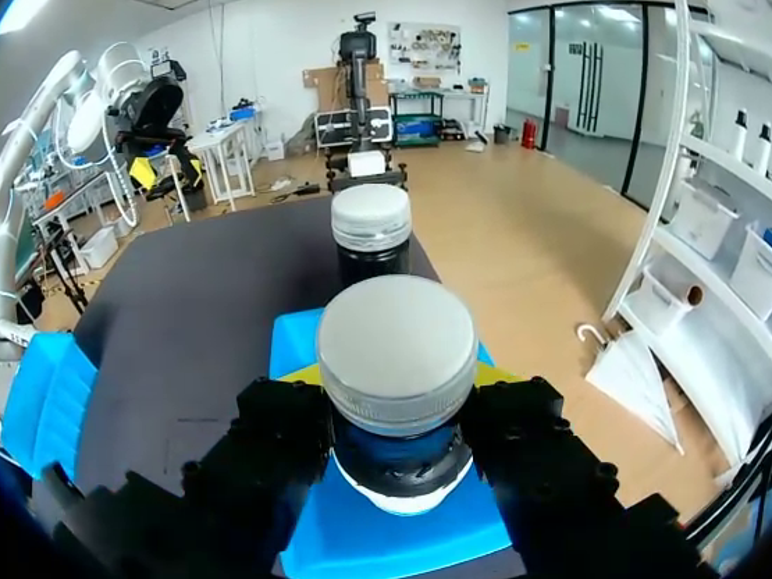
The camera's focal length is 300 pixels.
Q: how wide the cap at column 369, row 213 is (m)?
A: I'd put it at 0.038 metres.
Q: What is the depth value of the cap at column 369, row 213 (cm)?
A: I'd say 13.4 centimetres.
